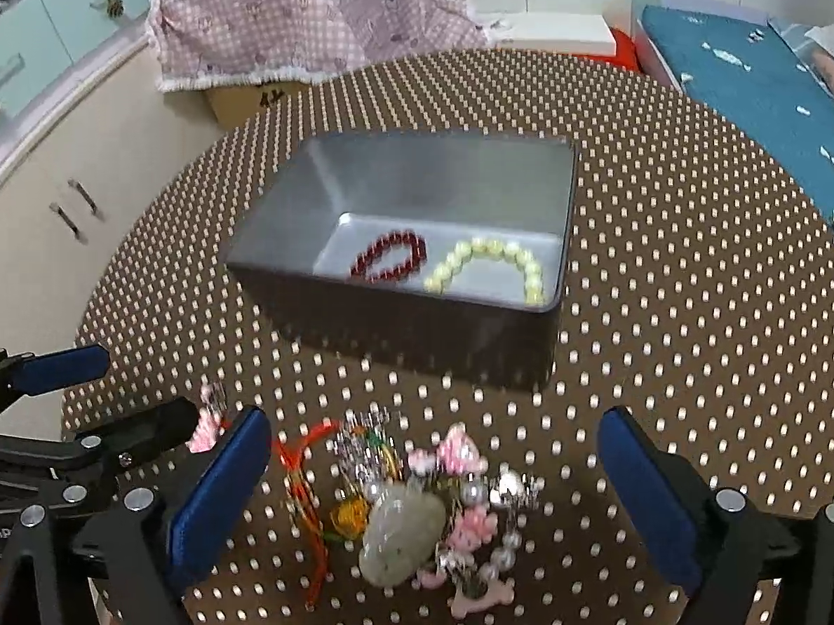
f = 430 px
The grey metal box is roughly 12cm across.
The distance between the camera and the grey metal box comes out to 16cm.
